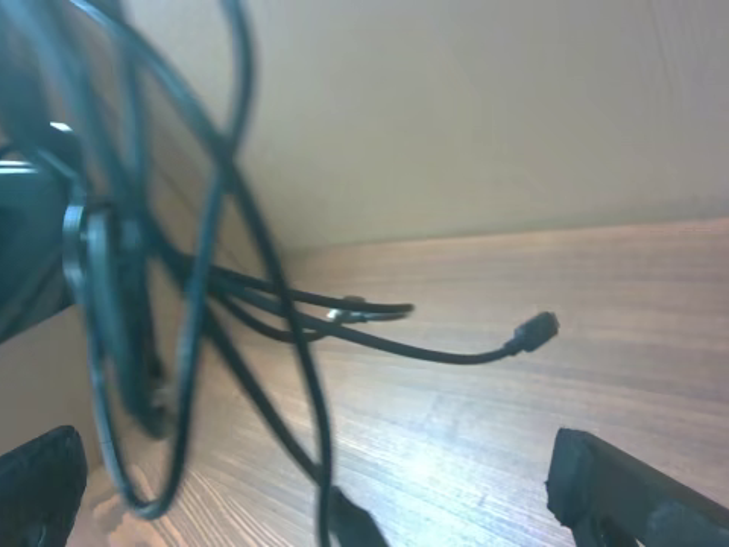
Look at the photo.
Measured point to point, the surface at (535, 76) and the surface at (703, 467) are 0.41 m apart.
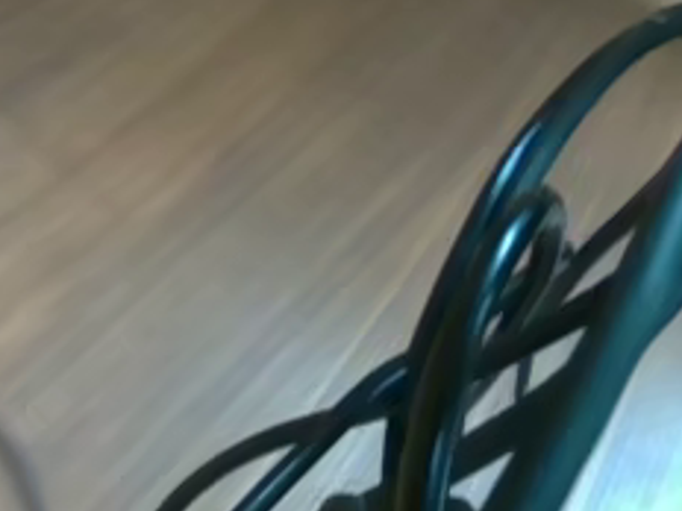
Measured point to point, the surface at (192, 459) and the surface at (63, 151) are 0.18 m apart.
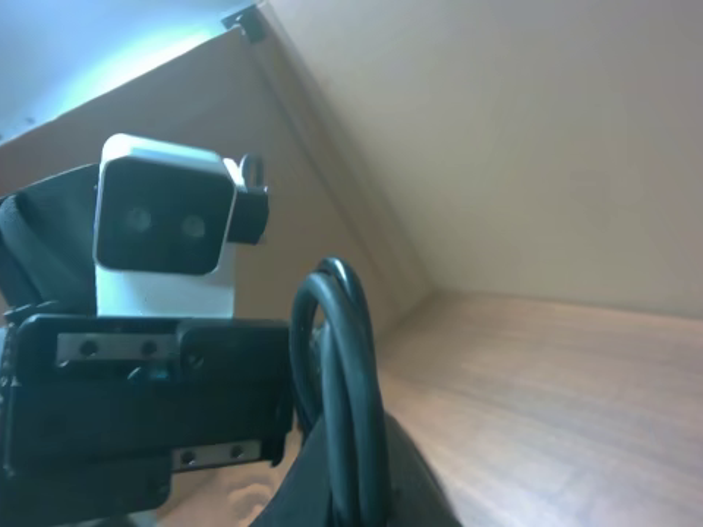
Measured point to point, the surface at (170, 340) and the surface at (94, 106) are 0.91 m apart.
